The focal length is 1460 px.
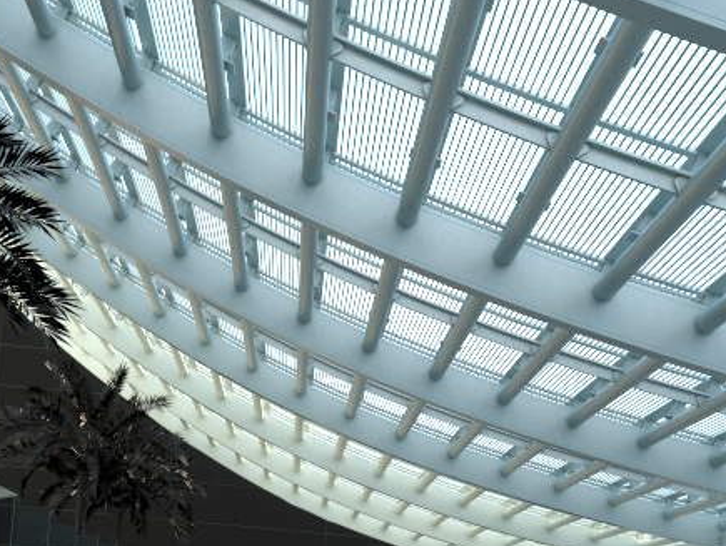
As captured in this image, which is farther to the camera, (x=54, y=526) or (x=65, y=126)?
(x=54, y=526)

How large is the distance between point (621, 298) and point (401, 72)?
380 centimetres

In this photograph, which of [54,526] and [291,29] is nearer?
[291,29]

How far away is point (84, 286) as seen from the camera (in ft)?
85.4

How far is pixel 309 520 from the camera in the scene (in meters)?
43.8

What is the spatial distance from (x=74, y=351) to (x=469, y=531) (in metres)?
14.2

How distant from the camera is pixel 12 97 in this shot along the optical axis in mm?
19316

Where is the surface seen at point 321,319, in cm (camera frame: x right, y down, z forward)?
(-56, 63, 1989)

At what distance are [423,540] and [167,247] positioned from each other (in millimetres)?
25069

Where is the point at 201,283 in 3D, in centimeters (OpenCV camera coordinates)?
(-218, 13, 1993)

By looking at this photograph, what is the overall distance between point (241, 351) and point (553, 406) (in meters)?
7.71

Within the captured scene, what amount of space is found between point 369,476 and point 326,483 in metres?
6.15

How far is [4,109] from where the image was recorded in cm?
2044

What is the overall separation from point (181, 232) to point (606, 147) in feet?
29.4

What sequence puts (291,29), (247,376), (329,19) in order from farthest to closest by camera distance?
1. (247,376)
2. (291,29)
3. (329,19)

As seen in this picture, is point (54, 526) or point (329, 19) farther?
point (54, 526)

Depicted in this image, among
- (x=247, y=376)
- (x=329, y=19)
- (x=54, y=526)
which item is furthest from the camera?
(x=247, y=376)

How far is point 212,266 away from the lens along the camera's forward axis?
1999 cm

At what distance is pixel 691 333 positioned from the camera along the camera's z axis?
1380 cm

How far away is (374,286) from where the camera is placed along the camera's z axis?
17.0m

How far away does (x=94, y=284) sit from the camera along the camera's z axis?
85.5 ft

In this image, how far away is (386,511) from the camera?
37411mm

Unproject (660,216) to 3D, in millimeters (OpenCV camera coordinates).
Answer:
(2193, -376, 11521)
